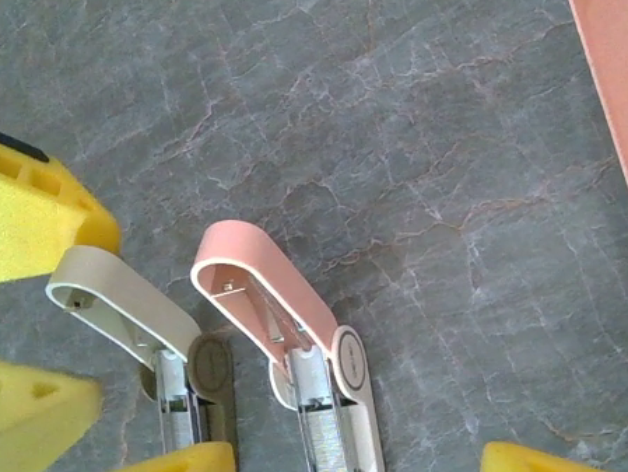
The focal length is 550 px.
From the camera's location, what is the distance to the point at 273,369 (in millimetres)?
189

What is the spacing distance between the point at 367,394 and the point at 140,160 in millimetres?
156

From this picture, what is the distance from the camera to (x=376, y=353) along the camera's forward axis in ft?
0.655

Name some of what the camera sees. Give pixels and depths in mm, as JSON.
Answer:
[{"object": "small pink-lidded stapler", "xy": [300, 394], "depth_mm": 191}, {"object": "small beige-lidded stapler", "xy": [148, 331], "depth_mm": 194}]

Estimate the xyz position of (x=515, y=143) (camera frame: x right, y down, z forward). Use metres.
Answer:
(0.071, -0.032, 0.188)

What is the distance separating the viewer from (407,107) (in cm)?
20.9

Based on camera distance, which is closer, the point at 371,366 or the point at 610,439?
the point at 610,439

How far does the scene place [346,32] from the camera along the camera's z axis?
22.7 cm

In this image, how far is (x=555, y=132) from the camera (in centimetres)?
18.2

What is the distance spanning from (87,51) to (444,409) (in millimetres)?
252

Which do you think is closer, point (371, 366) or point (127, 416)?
point (371, 366)

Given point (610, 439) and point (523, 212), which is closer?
point (610, 439)

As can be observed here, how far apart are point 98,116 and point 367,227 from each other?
0.525ft

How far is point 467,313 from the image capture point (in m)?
0.187

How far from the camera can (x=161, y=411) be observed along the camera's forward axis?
0.708ft

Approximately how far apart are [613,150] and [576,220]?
26 mm

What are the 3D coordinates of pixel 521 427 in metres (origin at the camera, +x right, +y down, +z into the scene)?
(0.068, 0.063, 0.173)

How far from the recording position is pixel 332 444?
18.4 cm
